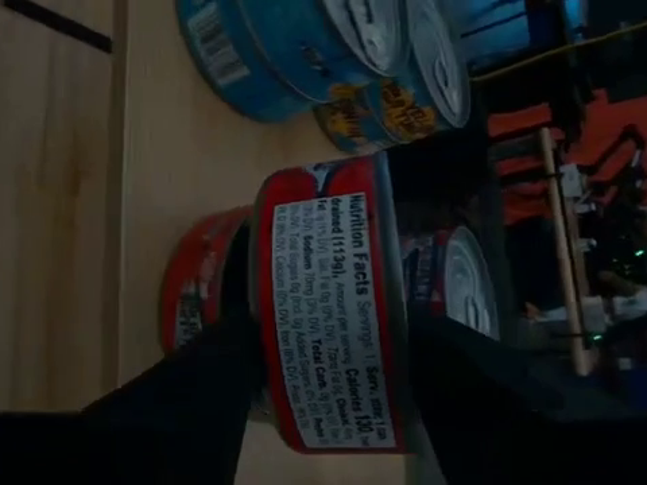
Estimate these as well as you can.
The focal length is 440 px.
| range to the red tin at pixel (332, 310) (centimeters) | 8.8 |
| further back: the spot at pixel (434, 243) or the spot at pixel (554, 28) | spot at pixel (554, 28) |
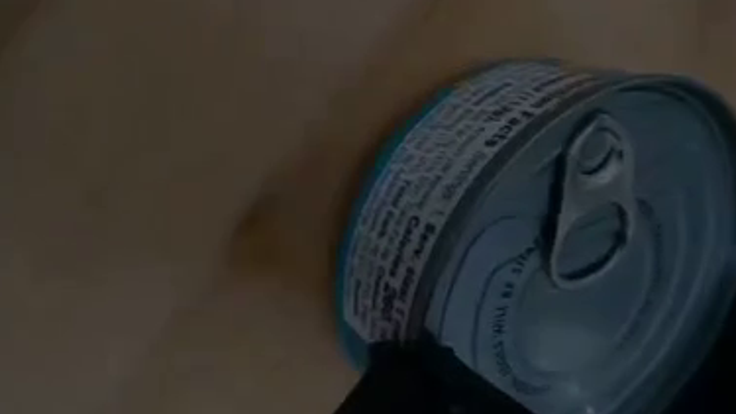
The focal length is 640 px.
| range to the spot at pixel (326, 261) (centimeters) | 13.0 |
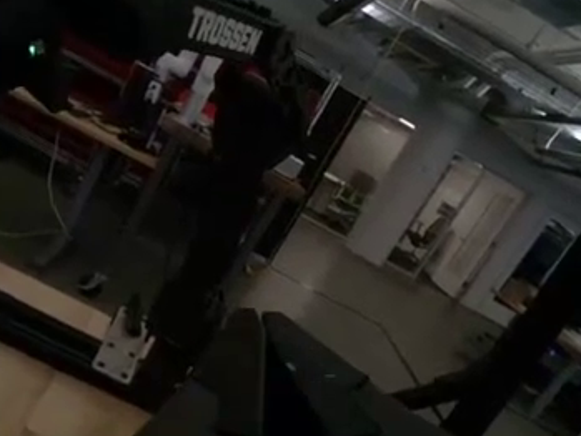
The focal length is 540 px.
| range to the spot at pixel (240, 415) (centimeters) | 6.3 |
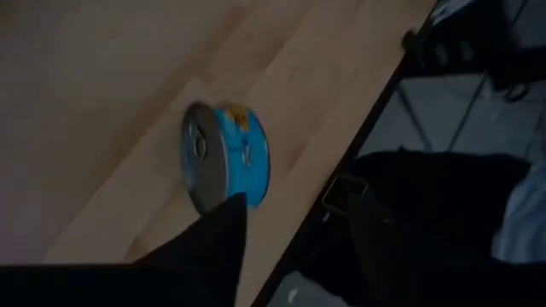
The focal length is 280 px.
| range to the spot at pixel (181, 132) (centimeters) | 22.8 |
